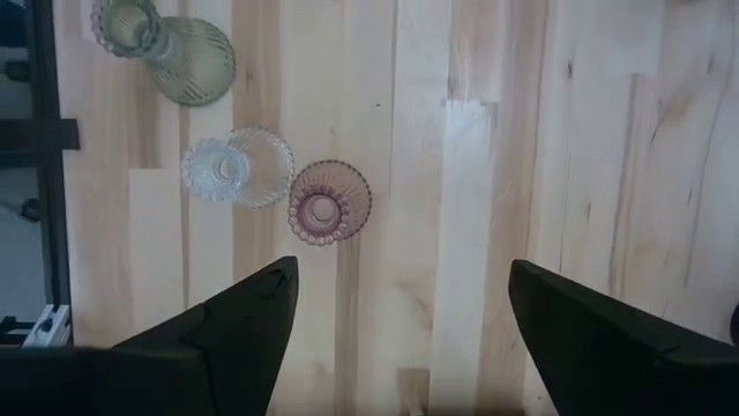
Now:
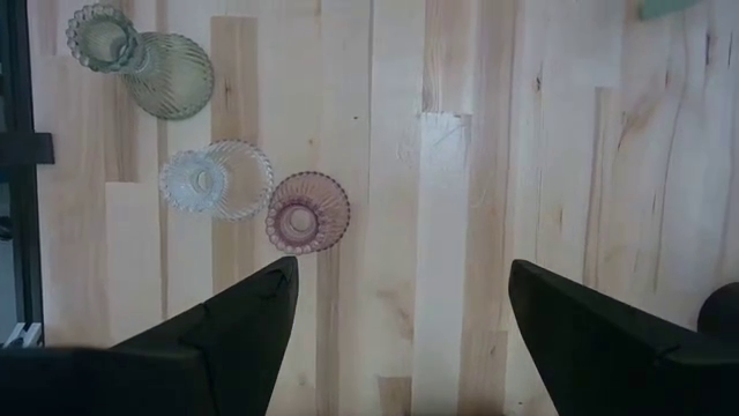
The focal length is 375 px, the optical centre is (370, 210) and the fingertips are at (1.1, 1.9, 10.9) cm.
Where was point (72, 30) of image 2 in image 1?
[96, 14]
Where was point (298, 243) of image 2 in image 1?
[320, 233]
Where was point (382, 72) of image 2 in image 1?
[406, 59]
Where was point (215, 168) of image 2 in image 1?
[237, 156]
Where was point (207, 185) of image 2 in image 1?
[229, 173]
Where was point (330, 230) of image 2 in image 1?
[353, 220]
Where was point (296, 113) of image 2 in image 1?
[318, 101]
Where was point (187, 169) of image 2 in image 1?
[209, 156]
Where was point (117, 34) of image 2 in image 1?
[140, 18]
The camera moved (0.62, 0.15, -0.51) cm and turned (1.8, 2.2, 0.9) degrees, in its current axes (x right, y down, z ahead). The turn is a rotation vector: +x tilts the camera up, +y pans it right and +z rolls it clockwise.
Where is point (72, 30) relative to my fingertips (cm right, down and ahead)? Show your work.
In image 1: (96, 14)
Lens distortion: small
With the camera's turn undone = (96, 14) rotated by (-1.8, -2.2, -0.9) degrees = (75, 28)
Shift in x = 75 - 72 = 3 px, too small to triangulate
Depth by eye ≈ 21.6 cm
Right of the camera ≈ -17.4 cm
Down from the camera ≈ -10.5 cm
From the fingertips = (right, down, depth) - fingertips = (-17.4, -10.5, 21.6) - (1.1, 1.9, 10.9) = (-18.5, -12.4, 10.7) cm
Would the fingertips close on that exact spot? no
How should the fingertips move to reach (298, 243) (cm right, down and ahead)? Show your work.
In image 1: (320, 233)
Lens distortion: small
With the camera's turn undone = (320, 233) rotated by (-1.8, -2.2, -0.9) degrees = (306, 246)
Shift in x = 306 - 298 = 8 px, too small to triangulate
Depth by eye ≈ 23.8 cm
Right of the camera = (x - centre x) × depth / focal length = (298 - 370) × 23.8 / 375 = -4.6 cm
Down from the camera = (y - centre y) × depth / focal length = (243 - 210) × 23.8 / 375 = 2.1 cm
From the fingertips = (right, down, depth) - fingertips = (-4.6, 2.1, 23.8) - (1.1, 1.9, 10.9) = (-5.7, 0.2, 12.9) cm
Would the fingertips close on that exact spot? no
